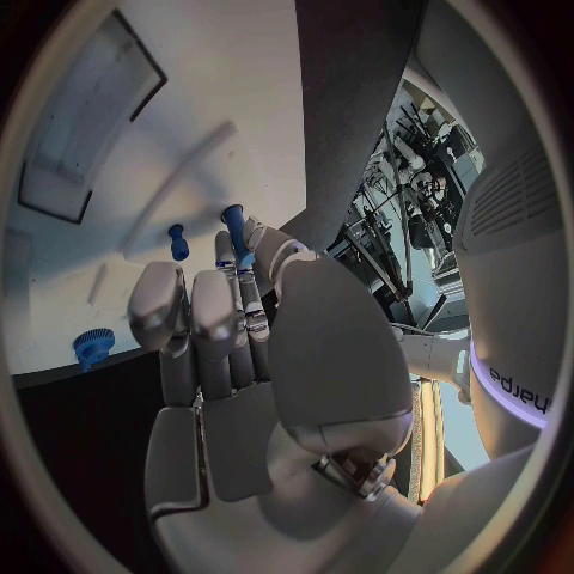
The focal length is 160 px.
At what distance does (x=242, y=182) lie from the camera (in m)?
0.122

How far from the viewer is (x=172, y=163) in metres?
0.072

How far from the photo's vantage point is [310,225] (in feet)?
1.050

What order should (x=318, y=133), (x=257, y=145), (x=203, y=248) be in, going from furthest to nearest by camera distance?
(x=203, y=248) > (x=318, y=133) > (x=257, y=145)

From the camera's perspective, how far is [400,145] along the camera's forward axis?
56.43 inches

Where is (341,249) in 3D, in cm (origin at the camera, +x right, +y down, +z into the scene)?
(52.5, -26.5, 136.5)

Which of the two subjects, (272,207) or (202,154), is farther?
(272,207)

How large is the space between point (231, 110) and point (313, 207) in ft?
0.688

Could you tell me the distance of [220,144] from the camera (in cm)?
8.3

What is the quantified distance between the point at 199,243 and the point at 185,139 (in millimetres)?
91

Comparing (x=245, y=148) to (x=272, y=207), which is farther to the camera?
(x=272, y=207)

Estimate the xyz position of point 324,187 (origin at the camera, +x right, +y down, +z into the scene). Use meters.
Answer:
(0.064, -0.121, 0.221)

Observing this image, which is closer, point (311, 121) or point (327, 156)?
point (311, 121)

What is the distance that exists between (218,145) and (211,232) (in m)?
0.076

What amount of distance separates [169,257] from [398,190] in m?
0.741

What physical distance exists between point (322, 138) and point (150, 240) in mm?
175

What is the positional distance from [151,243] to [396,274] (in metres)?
0.757

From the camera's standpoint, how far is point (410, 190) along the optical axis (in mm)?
1587

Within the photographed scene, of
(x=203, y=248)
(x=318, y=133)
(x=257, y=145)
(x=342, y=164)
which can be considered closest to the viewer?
(x=257, y=145)

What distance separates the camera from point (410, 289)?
0.556 m

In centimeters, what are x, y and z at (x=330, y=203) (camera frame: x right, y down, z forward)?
(9.3, -12.9, 28.9)

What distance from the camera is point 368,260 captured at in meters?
0.589

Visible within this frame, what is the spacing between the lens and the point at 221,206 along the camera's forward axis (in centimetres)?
12.7
